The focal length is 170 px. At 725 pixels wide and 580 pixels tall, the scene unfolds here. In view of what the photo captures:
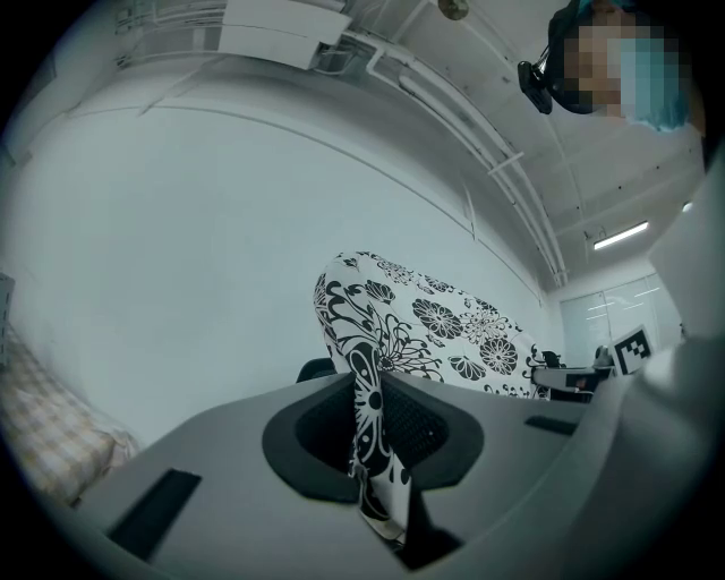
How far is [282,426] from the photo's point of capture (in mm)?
49

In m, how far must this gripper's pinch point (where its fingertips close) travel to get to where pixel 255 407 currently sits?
0.076

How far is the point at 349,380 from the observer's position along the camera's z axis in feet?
0.305

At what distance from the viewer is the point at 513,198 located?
529mm

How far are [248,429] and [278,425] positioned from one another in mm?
11

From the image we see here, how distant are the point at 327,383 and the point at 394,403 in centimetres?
3.8

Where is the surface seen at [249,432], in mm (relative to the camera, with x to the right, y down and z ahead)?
(-40, 51, 43)

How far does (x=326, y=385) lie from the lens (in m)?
0.084

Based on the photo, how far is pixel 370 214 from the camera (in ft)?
0.932

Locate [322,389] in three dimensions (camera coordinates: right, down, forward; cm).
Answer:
(-2.2, 5.2, 7.9)

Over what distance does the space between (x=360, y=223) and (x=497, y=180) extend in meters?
0.622

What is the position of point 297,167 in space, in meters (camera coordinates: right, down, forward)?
(-0.115, -0.208, 0.246)

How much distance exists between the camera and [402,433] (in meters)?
0.073

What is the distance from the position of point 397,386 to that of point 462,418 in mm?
39

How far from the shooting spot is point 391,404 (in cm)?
8.4

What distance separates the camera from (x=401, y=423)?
74 millimetres

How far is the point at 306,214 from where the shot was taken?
23.8 centimetres
